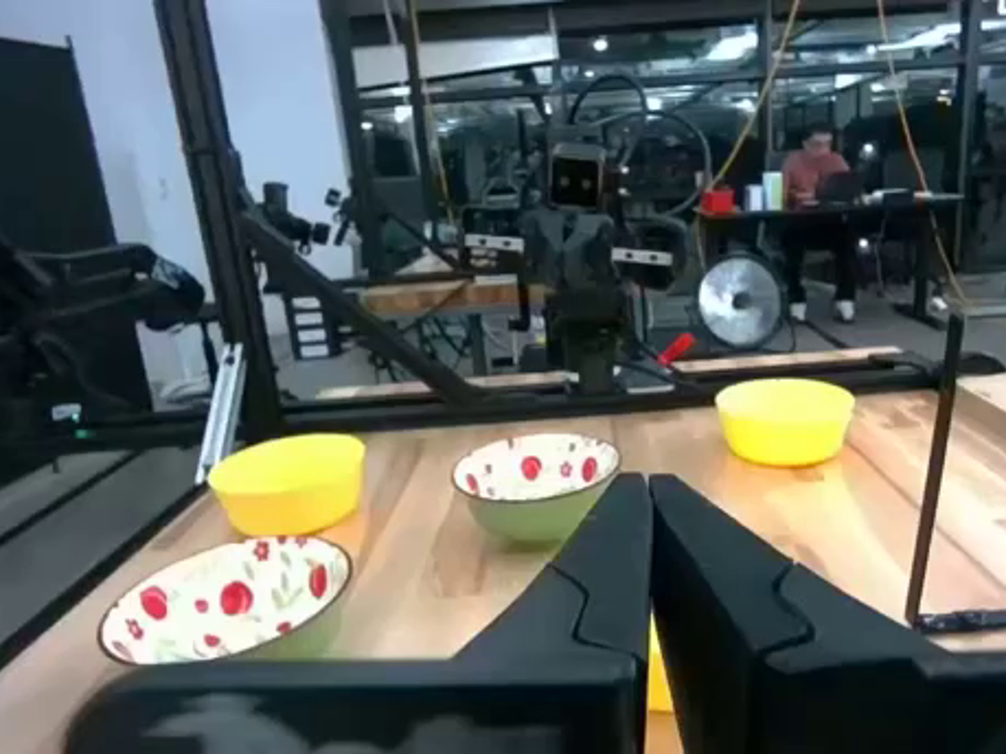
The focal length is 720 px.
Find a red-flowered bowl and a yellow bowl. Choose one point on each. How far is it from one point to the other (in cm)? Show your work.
Red-flowered bowl: at (535, 478), depth ≈ 57.4 cm
Yellow bowl: at (281, 470), depth ≈ 59.8 cm
Difference across the image ≈ 21.5 cm
Depth difference = 59.8 - 57.4 = 2.4 cm
Distance = √(difference across the image² + depth difference²) = √(21.5² + 2.4²) = 21.6 cm
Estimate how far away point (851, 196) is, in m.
3.939
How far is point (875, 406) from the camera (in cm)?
73.1
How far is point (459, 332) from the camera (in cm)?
198.9
